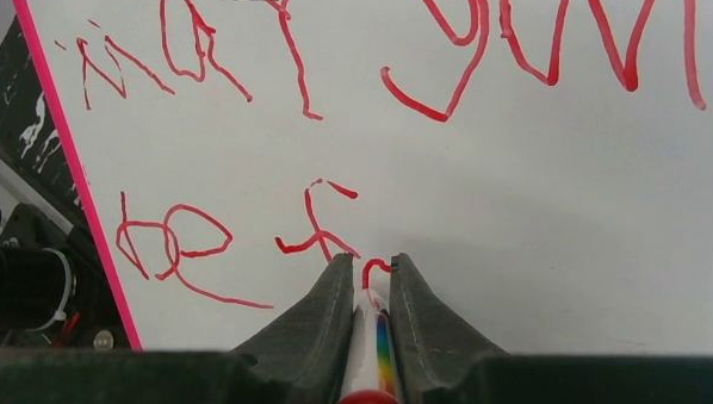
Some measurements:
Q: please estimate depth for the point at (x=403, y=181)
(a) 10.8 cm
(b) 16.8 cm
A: (b)
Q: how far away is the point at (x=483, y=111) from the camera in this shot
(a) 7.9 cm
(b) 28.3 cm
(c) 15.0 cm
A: (c)
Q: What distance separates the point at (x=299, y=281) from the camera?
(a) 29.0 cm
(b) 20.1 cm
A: (b)
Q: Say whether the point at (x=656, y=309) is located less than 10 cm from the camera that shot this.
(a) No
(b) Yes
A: (a)
